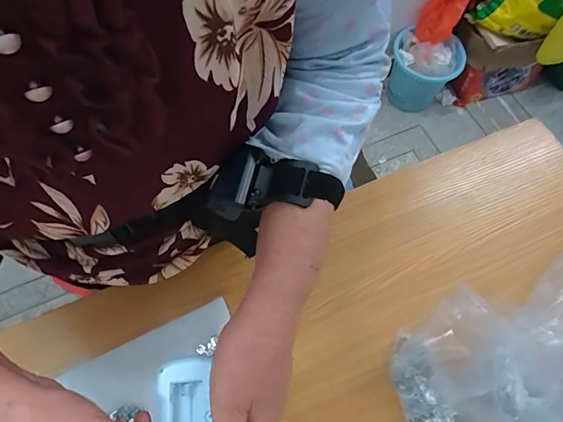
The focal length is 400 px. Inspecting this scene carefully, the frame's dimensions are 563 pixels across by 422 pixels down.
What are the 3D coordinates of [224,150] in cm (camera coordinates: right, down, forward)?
(-4.3, -4.6, 30.2)

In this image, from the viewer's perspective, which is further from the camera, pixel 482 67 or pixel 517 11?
pixel 482 67

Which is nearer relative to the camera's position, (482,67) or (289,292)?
(289,292)

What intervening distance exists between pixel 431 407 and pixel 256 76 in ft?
1.41

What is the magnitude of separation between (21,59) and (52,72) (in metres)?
0.01

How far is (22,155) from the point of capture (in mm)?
204

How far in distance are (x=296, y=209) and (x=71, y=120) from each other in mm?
157

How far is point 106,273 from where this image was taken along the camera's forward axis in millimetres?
397

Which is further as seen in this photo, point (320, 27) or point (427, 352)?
point (427, 352)

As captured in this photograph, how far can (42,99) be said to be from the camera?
0.606 ft

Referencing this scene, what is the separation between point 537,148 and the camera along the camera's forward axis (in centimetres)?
69.5

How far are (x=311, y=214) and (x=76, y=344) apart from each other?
0.43m

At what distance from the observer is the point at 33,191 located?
0.809 feet

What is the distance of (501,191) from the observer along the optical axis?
0.64 m

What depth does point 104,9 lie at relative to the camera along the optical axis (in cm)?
16.2

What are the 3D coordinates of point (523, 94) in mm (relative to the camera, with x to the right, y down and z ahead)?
(1186, -568, 1946)

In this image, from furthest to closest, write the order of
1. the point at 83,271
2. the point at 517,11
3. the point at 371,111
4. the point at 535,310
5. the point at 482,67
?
the point at 482,67 > the point at 517,11 > the point at 535,310 > the point at 83,271 > the point at 371,111

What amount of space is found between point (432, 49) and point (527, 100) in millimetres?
761

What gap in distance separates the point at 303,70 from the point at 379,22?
0.07 m

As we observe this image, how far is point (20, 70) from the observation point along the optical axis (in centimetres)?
17.2

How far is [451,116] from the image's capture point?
1786mm

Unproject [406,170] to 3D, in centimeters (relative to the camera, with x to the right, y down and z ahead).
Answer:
(20.8, -6.7, 65.8)

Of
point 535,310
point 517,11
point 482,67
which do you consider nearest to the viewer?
point 535,310
